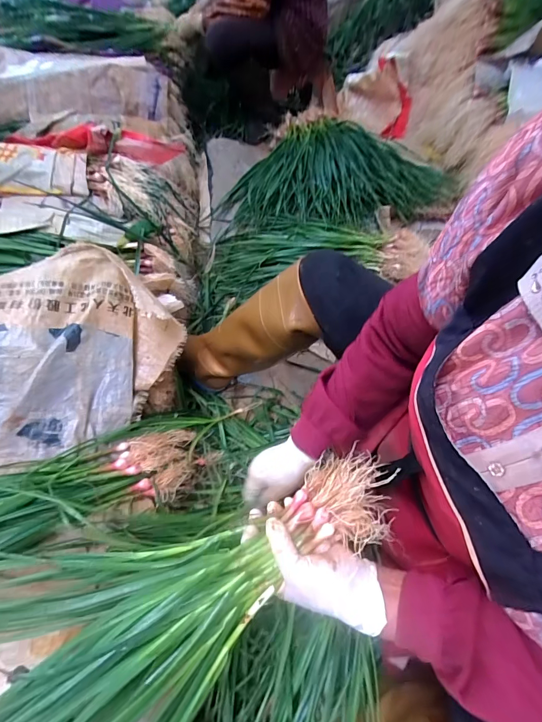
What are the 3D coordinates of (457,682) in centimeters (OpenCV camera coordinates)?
(14.6, 25.3, 28.7)

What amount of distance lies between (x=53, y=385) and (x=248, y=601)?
0.429m

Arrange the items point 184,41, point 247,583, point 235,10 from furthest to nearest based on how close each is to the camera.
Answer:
point 184,41 → point 235,10 → point 247,583

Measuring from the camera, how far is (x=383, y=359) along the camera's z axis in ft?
1.399

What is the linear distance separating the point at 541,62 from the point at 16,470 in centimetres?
171.7

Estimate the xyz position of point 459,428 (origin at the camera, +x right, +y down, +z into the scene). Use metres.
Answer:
(0.132, 0.047, 0.255)

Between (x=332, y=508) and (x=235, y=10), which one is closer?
(x=332, y=508)

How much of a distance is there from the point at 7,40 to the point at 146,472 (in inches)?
69.55

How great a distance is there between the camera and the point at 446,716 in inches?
13.31

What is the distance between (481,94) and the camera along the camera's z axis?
120.5 centimetres

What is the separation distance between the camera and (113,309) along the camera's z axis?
0.622 meters

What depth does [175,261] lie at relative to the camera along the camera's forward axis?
88.5cm

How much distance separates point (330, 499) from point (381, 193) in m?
1.077

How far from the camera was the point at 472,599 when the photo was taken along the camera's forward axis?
317mm

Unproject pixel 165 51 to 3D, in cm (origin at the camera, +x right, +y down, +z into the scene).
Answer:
(-45.5, -133.3, 157.3)

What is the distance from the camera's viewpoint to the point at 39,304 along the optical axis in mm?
580

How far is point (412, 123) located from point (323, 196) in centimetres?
77.9

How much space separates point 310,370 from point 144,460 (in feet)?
1.530

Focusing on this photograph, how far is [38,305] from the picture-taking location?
22.82 inches

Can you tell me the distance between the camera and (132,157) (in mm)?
912

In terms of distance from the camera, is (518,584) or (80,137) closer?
(518,584)

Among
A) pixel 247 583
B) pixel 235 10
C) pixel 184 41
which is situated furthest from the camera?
pixel 184 41
